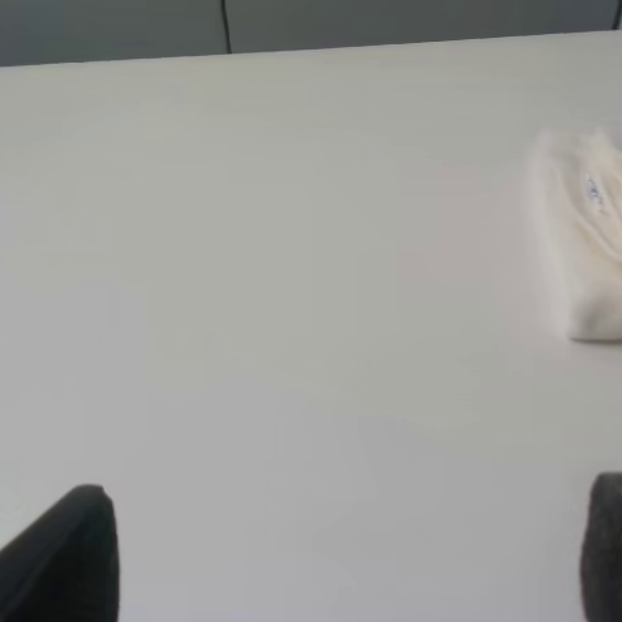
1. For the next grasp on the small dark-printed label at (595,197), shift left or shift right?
right
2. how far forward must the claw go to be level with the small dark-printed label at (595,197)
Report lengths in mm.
382
